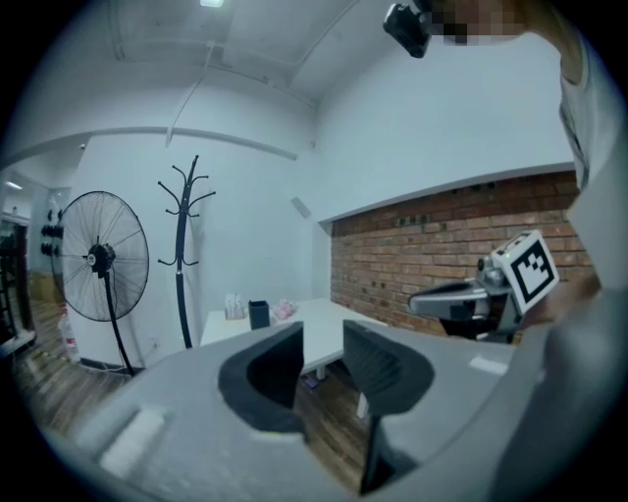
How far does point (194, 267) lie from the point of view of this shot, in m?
0.920 metres from the camera.

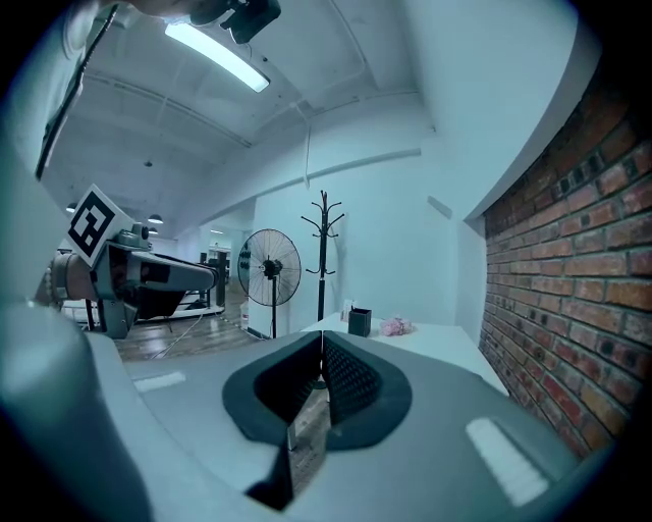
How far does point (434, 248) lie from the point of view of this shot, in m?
1.027 metres from the camera.

